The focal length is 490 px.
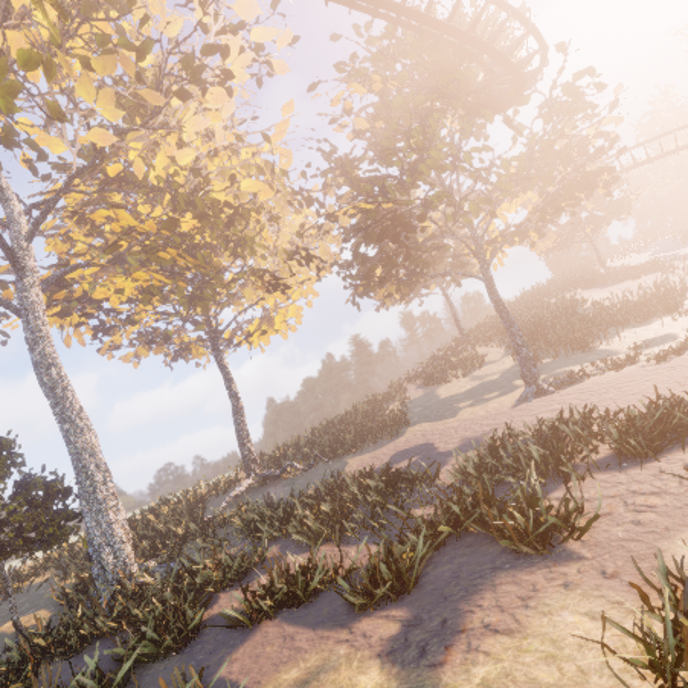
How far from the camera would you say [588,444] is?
1368 cm

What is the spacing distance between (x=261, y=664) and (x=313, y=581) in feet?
7.34

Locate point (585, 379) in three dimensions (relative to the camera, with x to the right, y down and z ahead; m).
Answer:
(11.33, 1.76, 22.91)

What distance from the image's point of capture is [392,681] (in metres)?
6.65

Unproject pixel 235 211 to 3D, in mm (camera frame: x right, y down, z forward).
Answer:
(-5021, -5995, 23276)

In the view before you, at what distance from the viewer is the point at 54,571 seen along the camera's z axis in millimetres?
20970

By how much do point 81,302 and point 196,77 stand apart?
38.8ft

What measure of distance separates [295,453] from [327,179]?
15.6 m

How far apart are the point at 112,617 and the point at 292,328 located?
22024mm

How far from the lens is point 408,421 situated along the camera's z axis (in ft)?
87.6

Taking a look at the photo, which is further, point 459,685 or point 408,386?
point 408,386

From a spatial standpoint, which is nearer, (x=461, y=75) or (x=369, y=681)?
(x=369, y=681)

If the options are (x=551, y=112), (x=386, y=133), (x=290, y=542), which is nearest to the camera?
(x=290, y=542)

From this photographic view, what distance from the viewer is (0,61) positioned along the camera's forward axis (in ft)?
46.1

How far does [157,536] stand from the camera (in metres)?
21.0

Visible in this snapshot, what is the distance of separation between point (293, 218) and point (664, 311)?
2276cm

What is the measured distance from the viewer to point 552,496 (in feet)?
34.1

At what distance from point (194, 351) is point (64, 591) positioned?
17477mm

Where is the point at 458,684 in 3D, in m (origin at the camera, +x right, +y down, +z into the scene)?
(1.54, 4.61, 6.18)

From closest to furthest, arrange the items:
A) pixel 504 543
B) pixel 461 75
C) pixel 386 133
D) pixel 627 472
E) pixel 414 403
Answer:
1. pixel 504 543
2. pixel 627 472
3. pixel 461 75
4. pixel 386 133
5. pixel 414 403

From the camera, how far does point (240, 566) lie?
13989 millimetres

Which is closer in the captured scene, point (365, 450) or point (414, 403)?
point (365, 450)

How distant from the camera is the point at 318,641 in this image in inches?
335
